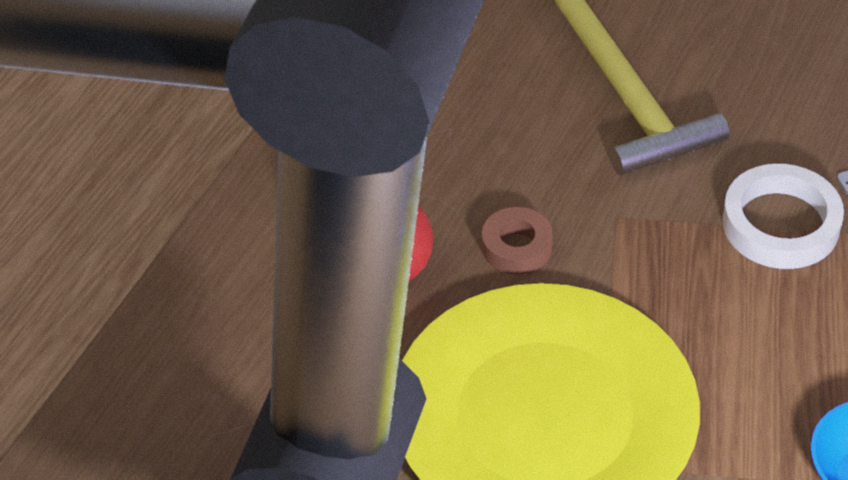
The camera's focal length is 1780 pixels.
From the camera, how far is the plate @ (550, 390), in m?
1.48 metres

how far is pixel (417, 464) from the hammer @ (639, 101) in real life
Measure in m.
0.45 metres

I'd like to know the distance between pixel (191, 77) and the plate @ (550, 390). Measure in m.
0.62 metres

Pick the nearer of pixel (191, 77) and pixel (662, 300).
pixel (191, 77)

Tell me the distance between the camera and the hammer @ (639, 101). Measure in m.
1.67 metres

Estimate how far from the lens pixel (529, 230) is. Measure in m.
1.59 metres

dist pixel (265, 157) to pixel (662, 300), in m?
0.40 metres

